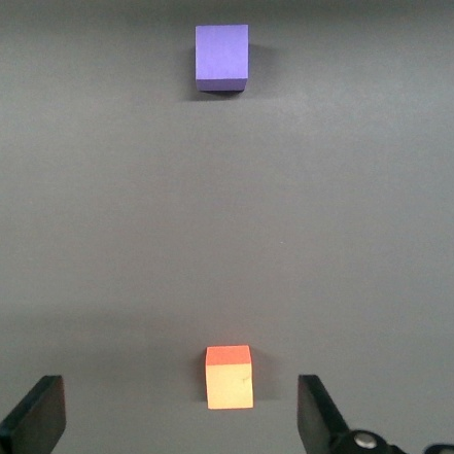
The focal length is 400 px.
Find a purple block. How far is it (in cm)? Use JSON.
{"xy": [222, 45], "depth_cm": 46.5}
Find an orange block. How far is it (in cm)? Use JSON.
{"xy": [230, 390], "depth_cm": 52.7}
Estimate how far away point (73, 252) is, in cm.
56.4
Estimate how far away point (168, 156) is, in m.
0.54
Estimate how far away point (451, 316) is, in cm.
55.1
